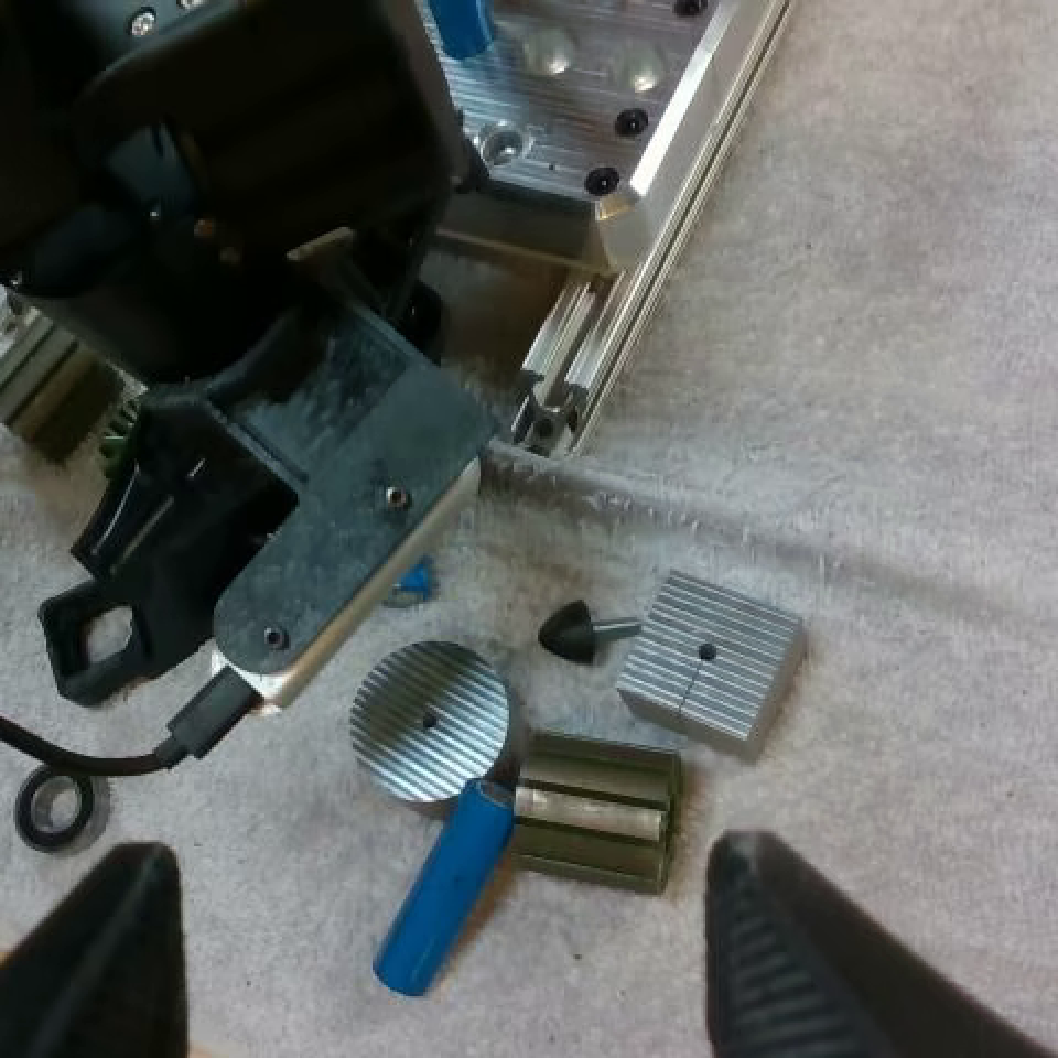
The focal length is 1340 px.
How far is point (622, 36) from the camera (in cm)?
42.7
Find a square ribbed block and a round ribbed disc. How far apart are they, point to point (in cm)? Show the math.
Square ribbed block: pixel (713, 660), depth ≈ 37.3 cm
Round ribbed disc: pixel (428, 726), depth ≈ 39.0 cm
Difference in the image plane ≈ 8.1 cm
Depth difference = 39.0 − 37.3 = 1.7 cm
Total distance = √(difference in the image plane² + depth difference²) = √(8.1² + 1.7²) = 8.3 cm
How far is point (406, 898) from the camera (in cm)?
40.1
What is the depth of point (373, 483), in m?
0.297
